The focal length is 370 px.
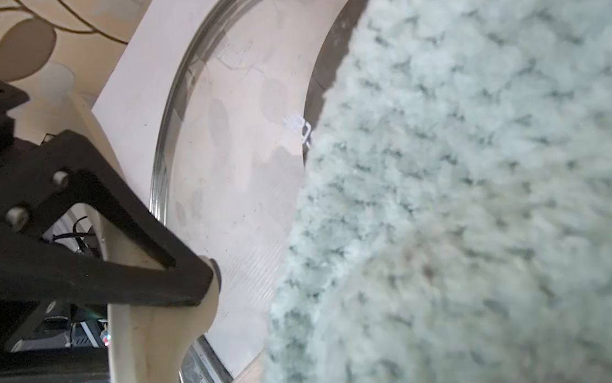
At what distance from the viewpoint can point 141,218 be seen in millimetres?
177

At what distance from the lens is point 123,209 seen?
0.173 m

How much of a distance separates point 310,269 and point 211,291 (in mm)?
91

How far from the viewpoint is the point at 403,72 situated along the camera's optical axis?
87mm

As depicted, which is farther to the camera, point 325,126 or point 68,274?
point 68,274

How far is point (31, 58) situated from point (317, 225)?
67.1 centimetres

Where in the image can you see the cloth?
(568, 182)

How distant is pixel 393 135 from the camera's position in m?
0.094

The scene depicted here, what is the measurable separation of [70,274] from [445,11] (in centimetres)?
15.3

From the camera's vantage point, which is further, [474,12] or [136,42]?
[136,42]

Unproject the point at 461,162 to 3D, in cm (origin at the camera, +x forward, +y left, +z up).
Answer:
(8.3, -3.7, 0.6)

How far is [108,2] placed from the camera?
62.4 centimetres

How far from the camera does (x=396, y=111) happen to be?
0.091m

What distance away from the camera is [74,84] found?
26.16 inches

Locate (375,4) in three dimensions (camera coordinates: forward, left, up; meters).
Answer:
(0.091, -0.018, 0.044)

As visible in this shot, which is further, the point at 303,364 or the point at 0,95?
the point at 0,95

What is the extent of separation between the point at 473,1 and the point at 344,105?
4.1cm

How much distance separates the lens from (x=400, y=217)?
0.096 m
